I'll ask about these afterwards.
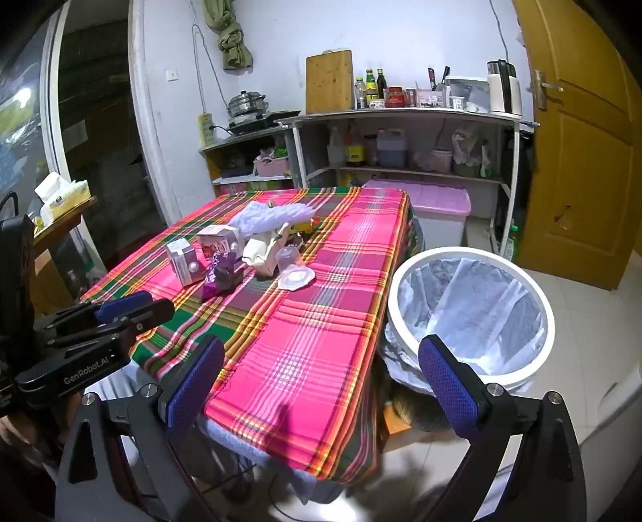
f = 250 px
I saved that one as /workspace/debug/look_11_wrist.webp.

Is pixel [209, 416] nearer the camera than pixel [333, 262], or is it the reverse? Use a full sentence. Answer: Of pixel [209, 416] and pixel [333, 262], the camera is closer to pixel [209, 416].
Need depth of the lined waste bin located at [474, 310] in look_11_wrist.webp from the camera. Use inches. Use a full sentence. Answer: By my estimate, the lined waste bin located at [474, 310] in look_11_wrist.webp is 14.4 inches from the camera.
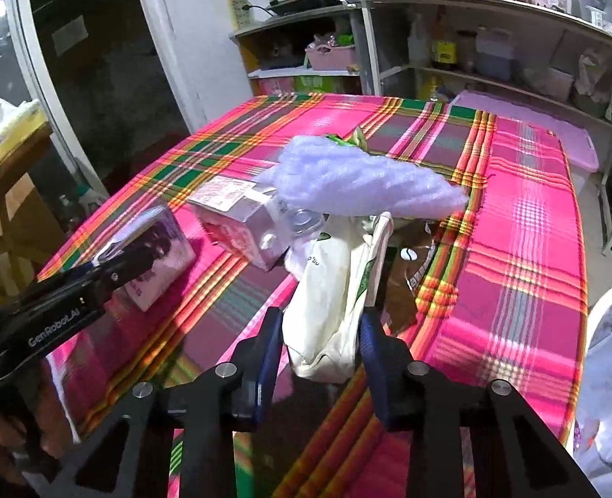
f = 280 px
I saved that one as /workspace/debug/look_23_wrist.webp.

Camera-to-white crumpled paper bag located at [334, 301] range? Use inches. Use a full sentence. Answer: The z-distance from the camera to the white crumpled paper bag located at [334, 301] is 4.6 inches.
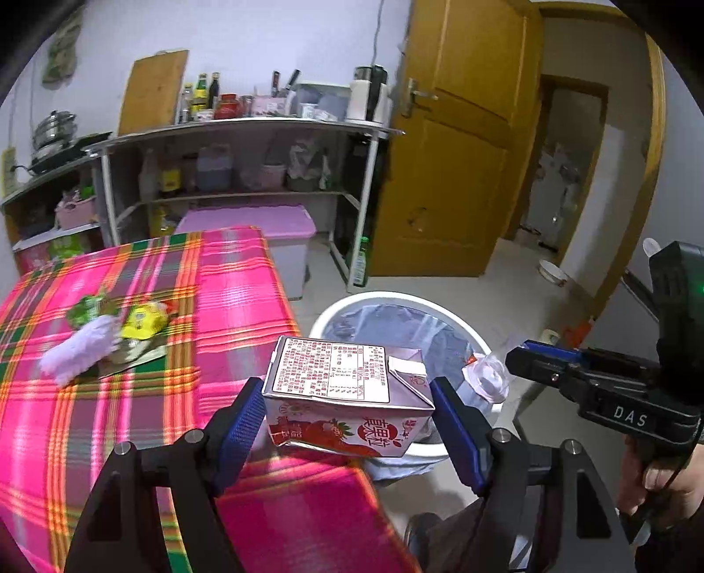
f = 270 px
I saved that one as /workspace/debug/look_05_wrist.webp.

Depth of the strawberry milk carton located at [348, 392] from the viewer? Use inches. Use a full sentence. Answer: The camera sees the strawberry milk carton located at [348, 392] at a depth of 4.2 inches.
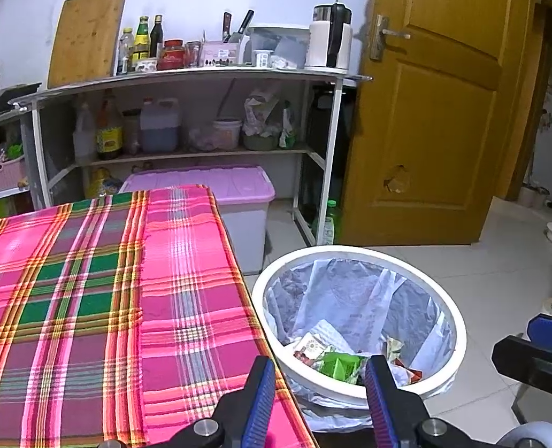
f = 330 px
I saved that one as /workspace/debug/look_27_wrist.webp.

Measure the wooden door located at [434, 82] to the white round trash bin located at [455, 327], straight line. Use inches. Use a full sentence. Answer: A string stretched from the wooden door located at [434, 82] to the white round trash bin located at [455, 327] would measure 45.6 inches.
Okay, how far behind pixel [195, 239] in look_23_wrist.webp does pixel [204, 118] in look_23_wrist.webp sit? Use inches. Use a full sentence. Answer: Seen from the camera, pixel [204, 118] in look_23_wrist.webp lies further off than pixel [195, 239] in look_23_wrist.webp by about 39.2 inches.
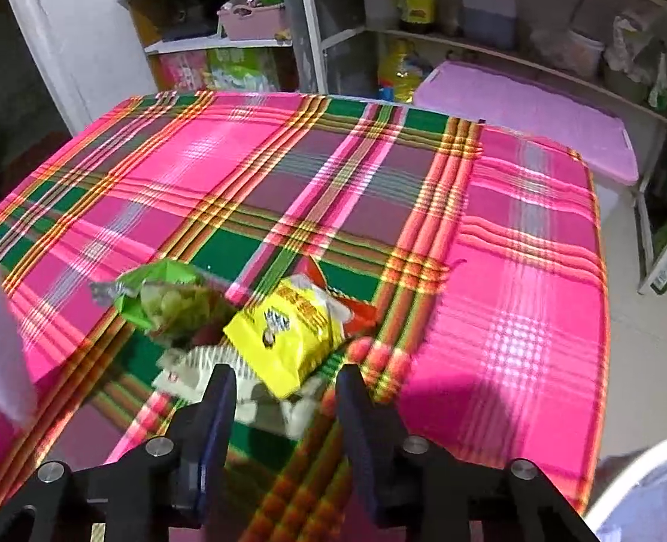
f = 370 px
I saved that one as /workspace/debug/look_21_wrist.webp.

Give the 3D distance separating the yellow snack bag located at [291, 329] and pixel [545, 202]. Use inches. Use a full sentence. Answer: Taking depth into account, the yellow snack bag located at [291, 329] and pixel [545, 202] are 7.9 inches apart.
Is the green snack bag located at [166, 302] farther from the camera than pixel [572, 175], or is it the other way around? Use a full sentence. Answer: Of the green snack bag located at [166, 302] and pixel [572, 175], the one with the larger depth is pixel [572, 175].
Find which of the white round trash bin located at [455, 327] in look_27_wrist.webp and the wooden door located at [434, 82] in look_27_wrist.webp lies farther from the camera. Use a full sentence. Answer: Comparing the white round trash bin located at [455, 327] in look_27_wrist.webp with the wooden door located at [434, 82] in look_27_wrist.webp, the object at greater depth is the wooden door.
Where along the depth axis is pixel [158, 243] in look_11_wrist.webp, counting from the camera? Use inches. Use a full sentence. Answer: The estimated depth of pixel [158, 243] in look_11_wrist.webp from the camera is 20.3 inches.
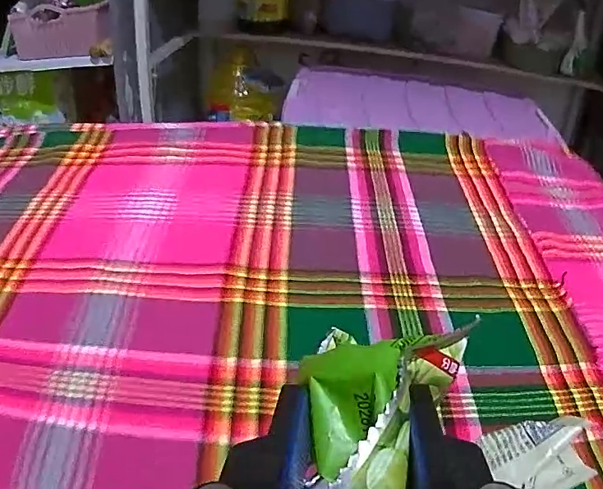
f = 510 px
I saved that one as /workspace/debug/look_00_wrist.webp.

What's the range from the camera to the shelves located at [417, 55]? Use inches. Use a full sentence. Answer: From where the picture was taken, the shelves located at [417, 55] are about 41.2 inches away.
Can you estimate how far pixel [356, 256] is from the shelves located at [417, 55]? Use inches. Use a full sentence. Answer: As the crow flies, the shelves located at [417, 55] to pixel [356, 256] is 36.1 inches.
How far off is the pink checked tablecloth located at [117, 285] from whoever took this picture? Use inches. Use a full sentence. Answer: Seen from the camera, the pink checked tablecloth located at [117, 285] lies at a depth of 9.5 inches.
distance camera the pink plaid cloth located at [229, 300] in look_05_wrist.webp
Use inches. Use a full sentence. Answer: The distance between the lens and the pink plaid cloth located at [229, 300] in look_05_wrist.webp is 11.5 inches.
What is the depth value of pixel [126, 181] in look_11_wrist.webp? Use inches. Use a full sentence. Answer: Relative to the camera, pixel [126, 181] in look_11_wrist.webp sits at a depth of 93.9 inches.
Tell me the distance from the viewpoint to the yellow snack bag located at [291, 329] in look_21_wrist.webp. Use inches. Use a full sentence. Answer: From where the picture was taken, the yellow snack bag located at [291, 329] in look_21_wrist.webp is about 5.9 inches away.
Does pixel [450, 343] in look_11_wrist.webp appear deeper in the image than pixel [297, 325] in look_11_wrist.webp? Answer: Yes
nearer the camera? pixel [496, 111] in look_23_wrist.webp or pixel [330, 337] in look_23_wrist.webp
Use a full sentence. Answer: In the comparison between pixel [496, 111] in look_23_wrist.webp and pixel [330, 337] in look_23_wrist.webp, the closer to the camera is pixel [330, 337] in look_23_wrist.webp.
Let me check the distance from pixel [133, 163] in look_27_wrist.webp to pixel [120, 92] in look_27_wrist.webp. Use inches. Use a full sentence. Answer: The real-world distance between pixel [133, 163] in look_27_wrist.webp and pixel [120, 92] in look_27_wrist.webp is approximately 12.4 inches.
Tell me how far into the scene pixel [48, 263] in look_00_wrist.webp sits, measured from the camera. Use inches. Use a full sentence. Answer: The distance from the camera to pixel [48, 263] in look_00_wrist.webp is 10.0 inches.
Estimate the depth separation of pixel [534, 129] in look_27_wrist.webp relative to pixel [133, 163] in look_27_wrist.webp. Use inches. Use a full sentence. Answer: Pixel [534, 129] in look_27_wrist.webp is farther from the camera than pixel [133, 163] in look_27_wrist.webp by 33.2 inches.
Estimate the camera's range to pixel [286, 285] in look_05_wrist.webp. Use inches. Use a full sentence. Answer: The range from the camera to pixel [286, 285] in look_05_wrist.webp is 42.5 inches.
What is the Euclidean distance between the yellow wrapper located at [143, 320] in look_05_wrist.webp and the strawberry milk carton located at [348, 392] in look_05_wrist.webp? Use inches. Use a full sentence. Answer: As the crow flies, the yellow wrapper located at [143, 320] in look_05_wrist.webp to the strawberry milk carton located at [348, 392] in look_05_wrist.webp is 9.1 inches.
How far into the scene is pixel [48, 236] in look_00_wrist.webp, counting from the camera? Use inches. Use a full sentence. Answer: Relative to the camera, pixel [48, 236] in look_00_wrist.webp sits at a depth of 10.7 inches.
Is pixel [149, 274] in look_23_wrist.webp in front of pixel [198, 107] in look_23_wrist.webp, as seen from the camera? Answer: Yes
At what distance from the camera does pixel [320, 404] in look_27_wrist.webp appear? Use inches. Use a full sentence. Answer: By my estimate, pixel [320, 404] in look_27_wrist.webp is 9.7 inches from the camera.
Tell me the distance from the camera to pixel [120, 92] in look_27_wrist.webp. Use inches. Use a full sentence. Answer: Along the camera's viewing axis, pixel [120, 92] in look_27_wrist.webp is 45.6 inches out.
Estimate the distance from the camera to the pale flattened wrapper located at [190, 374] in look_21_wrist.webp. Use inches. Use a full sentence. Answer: The image puts the pale flattened wrapper located at [190, 374] in look_21_wrist.webp at a depth of 6.5 inches.
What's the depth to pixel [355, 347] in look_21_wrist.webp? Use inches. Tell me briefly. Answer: The camera depth at pixel [355, 347] in look_21_wrist.webp is 6.8 inches.
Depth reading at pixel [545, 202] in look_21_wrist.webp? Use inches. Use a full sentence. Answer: Looking through the camera, pixel [545, 202] in look_21_wrist.webp is about 9.0 inches away.
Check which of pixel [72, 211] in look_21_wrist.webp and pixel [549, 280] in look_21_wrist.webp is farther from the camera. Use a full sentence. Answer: In terms of distance to the camera, between pixel [72, 211] in look_21_wrist.webp and pixel [549, 280] in look_21_wrist.webp the larger belongs to pixel [72, 211] in look_21_wrist.webp.
